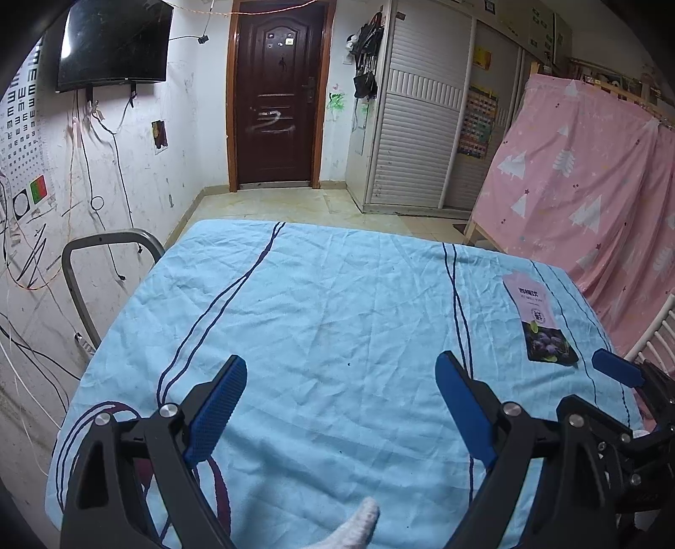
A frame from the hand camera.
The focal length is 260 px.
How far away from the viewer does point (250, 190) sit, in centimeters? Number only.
233.9
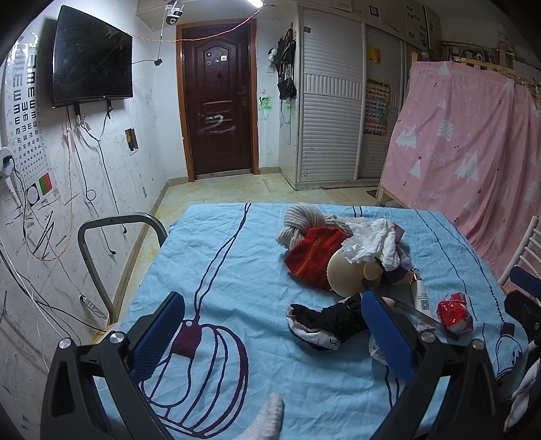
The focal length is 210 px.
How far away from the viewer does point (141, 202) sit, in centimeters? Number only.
159.1
